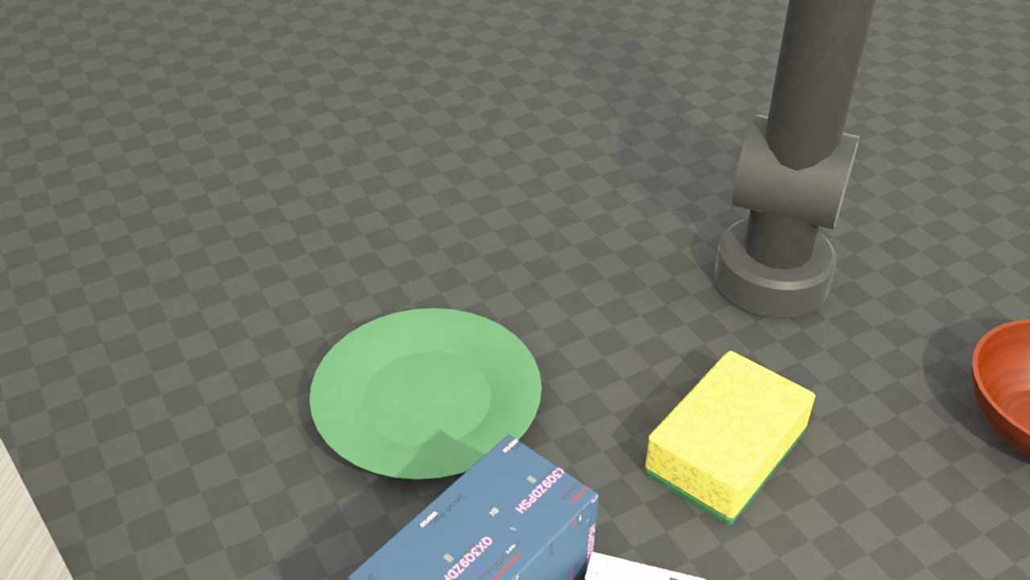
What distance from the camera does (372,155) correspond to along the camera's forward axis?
0.901 metres

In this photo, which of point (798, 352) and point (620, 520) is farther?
point (798, 352)

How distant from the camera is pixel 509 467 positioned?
1.831 ft

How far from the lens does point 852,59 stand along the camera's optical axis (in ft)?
2.026

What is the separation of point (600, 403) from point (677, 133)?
339mm

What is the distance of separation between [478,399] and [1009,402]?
0.352m

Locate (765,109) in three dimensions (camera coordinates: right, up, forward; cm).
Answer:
(23.5, 16.8, 95.6)

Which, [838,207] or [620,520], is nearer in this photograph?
[620,520]

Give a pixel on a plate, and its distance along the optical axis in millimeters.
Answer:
[424, 392], 684 millimeters

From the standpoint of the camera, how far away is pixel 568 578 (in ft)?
1.866

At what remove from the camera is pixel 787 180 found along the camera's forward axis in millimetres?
677

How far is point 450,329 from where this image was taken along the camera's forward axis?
2.359ft

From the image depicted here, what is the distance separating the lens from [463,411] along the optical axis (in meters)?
0.672

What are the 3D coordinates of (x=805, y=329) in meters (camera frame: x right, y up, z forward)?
(0.209, -0.028, 0.735)

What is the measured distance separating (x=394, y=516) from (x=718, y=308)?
288 millimetres

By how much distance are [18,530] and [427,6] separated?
750 mm

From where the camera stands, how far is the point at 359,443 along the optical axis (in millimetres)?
642

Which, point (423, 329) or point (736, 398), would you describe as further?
point (423, 329)
